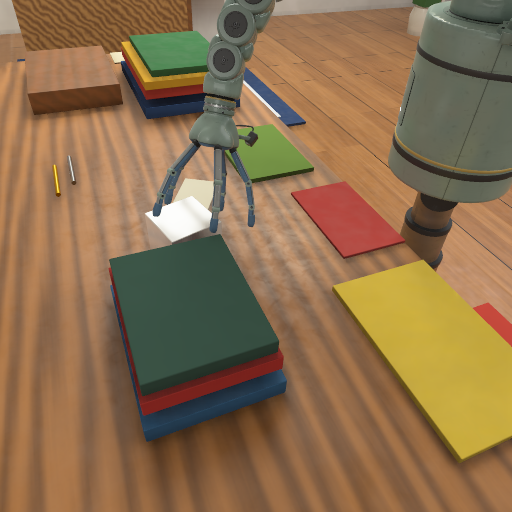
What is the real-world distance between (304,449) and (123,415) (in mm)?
271

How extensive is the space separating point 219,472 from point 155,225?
45.0 cm

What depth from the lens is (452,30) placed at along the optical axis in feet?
2.615

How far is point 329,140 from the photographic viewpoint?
307.9cm

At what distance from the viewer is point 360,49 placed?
4670 mm

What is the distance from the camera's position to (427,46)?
863mm

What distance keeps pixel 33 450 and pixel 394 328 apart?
598mm

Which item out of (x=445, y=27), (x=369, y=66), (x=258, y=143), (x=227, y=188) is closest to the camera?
(x=445, y=27)

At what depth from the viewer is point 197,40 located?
62.48 inches

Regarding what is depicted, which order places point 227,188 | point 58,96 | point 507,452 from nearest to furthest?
point 507,452 < point 227,188 < point 58,96

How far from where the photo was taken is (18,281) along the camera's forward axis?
33.33 inches

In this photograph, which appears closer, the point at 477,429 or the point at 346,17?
the point at 477,429

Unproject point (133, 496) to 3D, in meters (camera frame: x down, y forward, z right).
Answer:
(0.314, 0.568, -0.160)

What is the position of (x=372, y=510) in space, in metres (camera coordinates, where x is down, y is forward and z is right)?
(0.331, 0.566, 0.151)

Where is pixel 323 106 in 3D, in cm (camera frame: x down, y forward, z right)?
(-120.7, 351.6, 54.5)

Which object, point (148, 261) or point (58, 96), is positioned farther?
point (58, 96)

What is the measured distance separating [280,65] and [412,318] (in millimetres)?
3930

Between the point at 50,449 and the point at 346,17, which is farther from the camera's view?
the point at 346,17

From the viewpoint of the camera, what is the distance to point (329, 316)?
808 millimetres

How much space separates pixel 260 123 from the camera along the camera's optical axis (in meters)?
1.403

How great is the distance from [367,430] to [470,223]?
2.078m

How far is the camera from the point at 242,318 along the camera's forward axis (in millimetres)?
652

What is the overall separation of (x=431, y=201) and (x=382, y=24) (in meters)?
5.326
